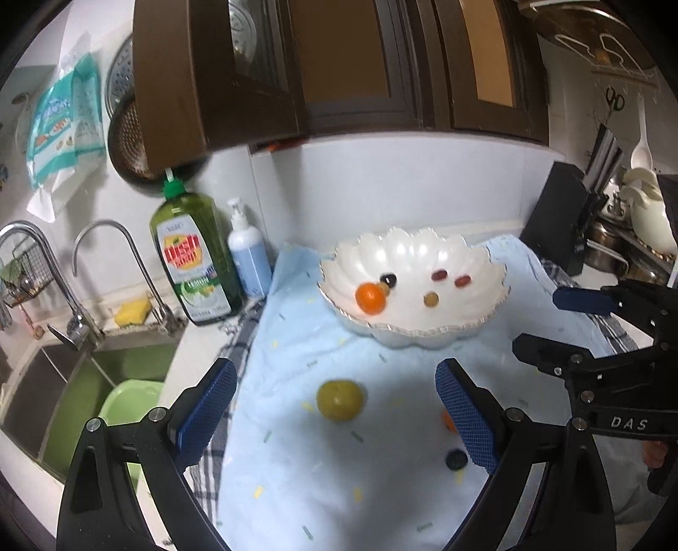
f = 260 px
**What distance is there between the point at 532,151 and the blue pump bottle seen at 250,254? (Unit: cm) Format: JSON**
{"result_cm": 65.8}

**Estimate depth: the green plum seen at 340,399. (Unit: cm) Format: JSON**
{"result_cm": 23.4}

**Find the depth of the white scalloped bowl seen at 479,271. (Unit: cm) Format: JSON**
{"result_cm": 38.3}

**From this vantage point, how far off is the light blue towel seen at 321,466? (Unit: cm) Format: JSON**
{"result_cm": 20.8}

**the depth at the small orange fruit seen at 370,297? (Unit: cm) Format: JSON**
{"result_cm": 35.9}

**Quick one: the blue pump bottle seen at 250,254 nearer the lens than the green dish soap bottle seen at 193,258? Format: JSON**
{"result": false}

